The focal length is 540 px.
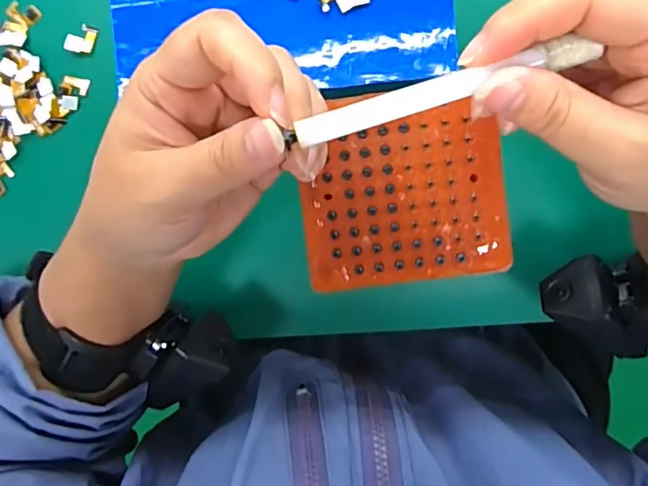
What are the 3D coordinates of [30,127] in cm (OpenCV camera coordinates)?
(-17.5, -6.9, 31.9)

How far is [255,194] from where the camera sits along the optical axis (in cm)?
23.5

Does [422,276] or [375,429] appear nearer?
[422,276]

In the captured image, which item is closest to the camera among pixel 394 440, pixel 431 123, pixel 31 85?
pixel 431 123

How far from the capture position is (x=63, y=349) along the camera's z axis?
25.2cm

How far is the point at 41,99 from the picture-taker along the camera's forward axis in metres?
0.316

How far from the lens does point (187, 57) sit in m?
0.172

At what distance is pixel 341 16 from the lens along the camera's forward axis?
0.988 ft

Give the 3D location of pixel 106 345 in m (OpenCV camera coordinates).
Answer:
(-0.104, 0.049, 0.255)

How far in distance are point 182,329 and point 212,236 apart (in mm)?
74

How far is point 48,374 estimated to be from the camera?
261 mm

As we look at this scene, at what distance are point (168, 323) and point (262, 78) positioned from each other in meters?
0.169

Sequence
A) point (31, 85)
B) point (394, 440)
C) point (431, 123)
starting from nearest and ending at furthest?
point (431, 123) < point (394, 440) < point (31, 85)

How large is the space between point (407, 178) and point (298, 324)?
0.128 m

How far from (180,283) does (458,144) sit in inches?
6.81

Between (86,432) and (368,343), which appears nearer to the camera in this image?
(86,432)

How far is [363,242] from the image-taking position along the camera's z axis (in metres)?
0.239

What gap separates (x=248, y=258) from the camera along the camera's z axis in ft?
1.042

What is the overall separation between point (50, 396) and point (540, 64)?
0.255 m

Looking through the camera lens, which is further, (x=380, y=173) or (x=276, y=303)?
(x=276, y=303)

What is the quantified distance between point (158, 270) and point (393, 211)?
0.108 metres

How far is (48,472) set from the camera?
0.898 ft

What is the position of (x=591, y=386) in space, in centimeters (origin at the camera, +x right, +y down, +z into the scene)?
(23.7, 12.7, 47.3)
